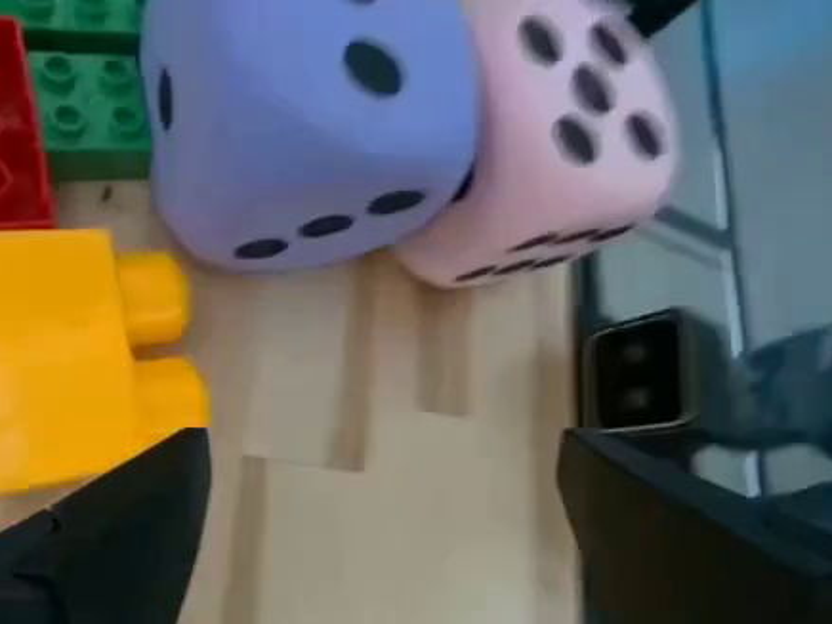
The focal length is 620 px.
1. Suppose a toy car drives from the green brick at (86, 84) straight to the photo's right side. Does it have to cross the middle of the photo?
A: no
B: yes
B
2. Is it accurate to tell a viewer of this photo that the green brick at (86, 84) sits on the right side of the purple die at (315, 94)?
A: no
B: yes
A
